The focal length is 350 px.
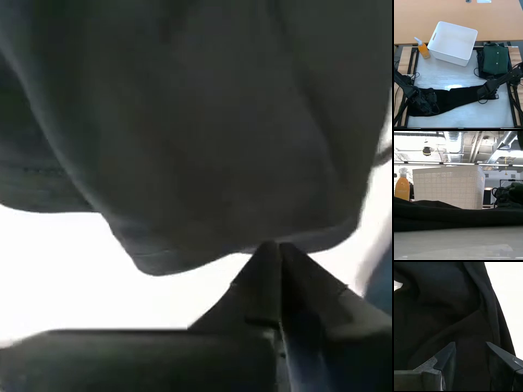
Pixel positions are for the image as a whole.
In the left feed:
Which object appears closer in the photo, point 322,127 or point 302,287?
point 302,287

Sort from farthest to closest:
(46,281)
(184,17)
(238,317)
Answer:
(46,281), (184,17), (238,317)

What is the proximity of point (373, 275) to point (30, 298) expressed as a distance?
7.68 inches

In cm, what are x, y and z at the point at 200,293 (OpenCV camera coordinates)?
(0.3, 5.9, 21.3)

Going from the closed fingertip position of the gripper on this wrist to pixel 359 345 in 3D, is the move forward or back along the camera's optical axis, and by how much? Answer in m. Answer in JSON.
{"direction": "back", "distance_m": 0.061}

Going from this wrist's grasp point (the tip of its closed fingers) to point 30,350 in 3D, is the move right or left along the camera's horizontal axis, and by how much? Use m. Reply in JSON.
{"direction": "left", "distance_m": 0.040}

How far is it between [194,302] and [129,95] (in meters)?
0.142

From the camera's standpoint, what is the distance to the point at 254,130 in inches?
5.06

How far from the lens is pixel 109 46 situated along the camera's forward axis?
108mm

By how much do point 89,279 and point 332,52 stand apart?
0.158 m

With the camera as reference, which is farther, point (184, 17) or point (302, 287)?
point (184, 17)

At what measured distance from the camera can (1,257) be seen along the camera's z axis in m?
0.177

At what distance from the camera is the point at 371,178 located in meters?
0.163

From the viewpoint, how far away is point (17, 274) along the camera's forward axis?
0.186m

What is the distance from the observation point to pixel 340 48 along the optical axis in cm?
11.6

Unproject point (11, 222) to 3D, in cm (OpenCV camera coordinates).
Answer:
(-8.0, 1.2, 16.4)

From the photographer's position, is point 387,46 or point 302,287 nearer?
point 302,287

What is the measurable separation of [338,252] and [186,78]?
0.135 m

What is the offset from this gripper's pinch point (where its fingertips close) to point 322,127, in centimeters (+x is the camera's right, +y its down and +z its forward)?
(2.5, -4.5, 2.4)

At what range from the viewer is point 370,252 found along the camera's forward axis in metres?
0.194

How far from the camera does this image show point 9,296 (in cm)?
19.6

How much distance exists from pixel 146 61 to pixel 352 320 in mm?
94

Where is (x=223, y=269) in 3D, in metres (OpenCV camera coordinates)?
(0.016, 0.042, 0.201)

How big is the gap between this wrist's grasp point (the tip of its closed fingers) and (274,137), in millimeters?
47

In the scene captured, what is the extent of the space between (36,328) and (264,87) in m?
0.189

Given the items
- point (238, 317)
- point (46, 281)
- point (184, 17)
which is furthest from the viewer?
point (46, 281)

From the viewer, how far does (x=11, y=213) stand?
0.526 feet
